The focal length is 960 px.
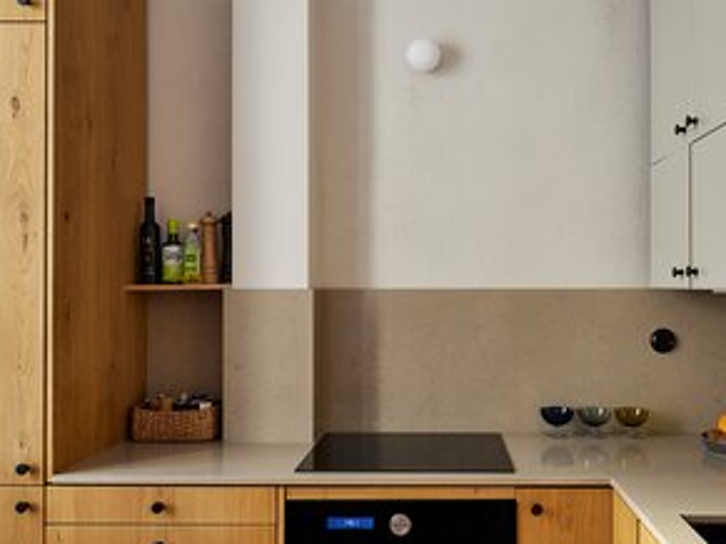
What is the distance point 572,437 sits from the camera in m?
2.83

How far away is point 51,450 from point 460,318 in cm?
123

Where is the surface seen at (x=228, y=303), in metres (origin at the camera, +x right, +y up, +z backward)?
(-0.39, -0.09, -2.87)

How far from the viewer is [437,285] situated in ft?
9.77

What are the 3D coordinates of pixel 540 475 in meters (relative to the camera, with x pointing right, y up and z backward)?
(0.44, -0.50, -2.32)

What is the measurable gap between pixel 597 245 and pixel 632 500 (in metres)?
1.07

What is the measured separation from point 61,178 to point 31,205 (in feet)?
0.33

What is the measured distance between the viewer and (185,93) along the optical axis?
304cm

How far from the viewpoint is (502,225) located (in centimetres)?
296

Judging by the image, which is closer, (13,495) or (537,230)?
(13,495)

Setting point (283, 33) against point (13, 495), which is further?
point (283, 33)

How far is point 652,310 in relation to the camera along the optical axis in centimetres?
291

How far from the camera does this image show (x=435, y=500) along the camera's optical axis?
2339 mm

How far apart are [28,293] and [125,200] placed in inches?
21.3

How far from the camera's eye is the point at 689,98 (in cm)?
239

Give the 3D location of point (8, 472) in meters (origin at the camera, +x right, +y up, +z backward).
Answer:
(-0.86, -0.49, -2.41)

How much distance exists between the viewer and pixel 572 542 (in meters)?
2.30

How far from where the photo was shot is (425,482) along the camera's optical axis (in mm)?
2335

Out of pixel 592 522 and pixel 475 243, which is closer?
pixel 592 522

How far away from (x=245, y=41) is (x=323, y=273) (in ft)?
2.40

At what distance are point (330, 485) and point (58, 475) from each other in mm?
664
